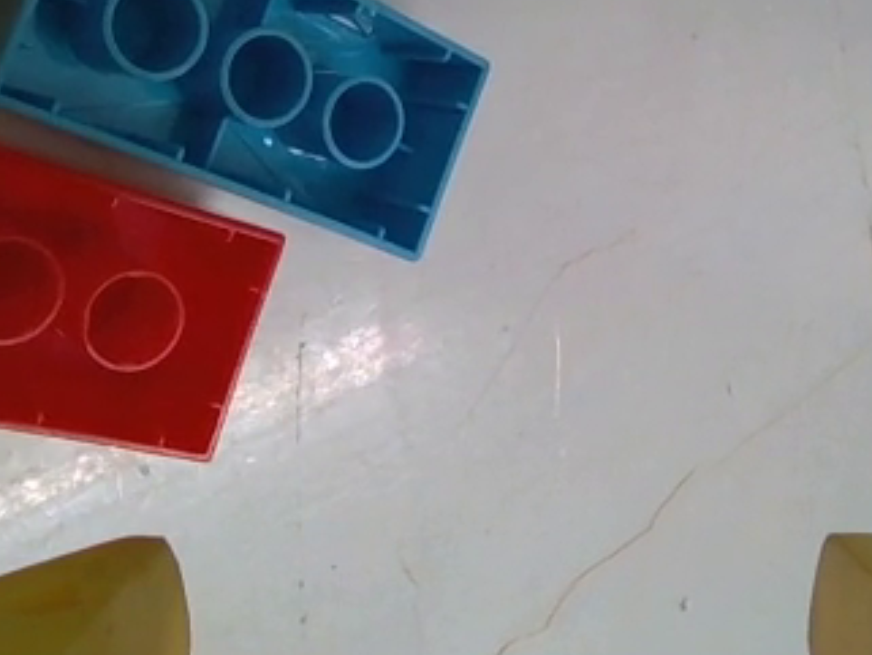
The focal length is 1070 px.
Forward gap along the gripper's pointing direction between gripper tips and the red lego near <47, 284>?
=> 40 millimeters
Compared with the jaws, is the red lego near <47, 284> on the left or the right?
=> left
